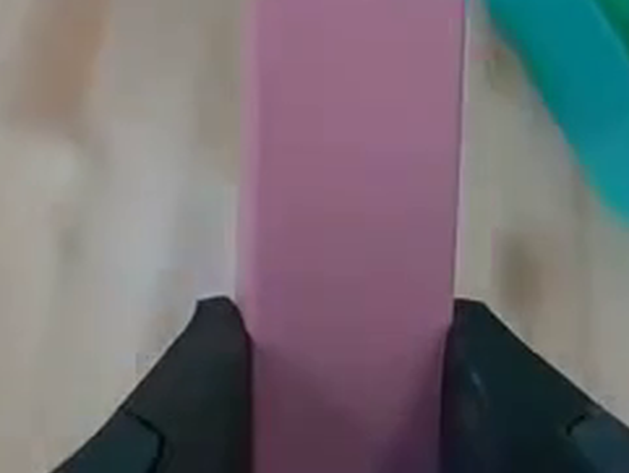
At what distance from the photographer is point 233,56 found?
1.243 feet

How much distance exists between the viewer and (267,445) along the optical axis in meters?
0.098

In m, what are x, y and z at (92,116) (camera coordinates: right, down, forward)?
(-0.095, -0.052, 0.354)

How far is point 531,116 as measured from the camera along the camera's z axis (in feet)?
1.323

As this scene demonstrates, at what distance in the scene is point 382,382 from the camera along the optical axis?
9.8cm

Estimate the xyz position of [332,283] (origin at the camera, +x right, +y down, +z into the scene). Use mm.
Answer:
(2, 5, 96)

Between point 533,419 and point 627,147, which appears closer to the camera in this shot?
point 533,419

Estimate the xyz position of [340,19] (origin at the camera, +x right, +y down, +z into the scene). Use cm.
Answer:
(0.3, -2.4, 9.2)

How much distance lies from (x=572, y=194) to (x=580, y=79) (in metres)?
0.052

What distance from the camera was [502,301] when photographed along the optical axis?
369 mm

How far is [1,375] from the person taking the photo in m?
0.312

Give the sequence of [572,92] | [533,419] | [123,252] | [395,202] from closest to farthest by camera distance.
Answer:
1. [533,419]
2. [395,202]
3. [123,252]
4. [572,92]

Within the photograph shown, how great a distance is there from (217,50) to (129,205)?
0.085m

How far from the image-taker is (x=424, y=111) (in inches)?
3.74

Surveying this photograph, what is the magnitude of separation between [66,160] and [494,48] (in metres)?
0.209

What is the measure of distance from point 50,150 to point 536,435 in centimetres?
30.6

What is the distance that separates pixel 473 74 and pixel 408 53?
321 millimetres

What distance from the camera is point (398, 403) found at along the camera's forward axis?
9.9 cm

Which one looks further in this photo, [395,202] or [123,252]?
[123,252]

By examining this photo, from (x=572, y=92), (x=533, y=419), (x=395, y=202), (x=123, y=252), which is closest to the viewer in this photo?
(x=533, y=419)

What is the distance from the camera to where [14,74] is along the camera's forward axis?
35.3cm

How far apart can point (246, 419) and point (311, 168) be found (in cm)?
2.9

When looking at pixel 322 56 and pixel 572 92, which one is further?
pixel 572 92
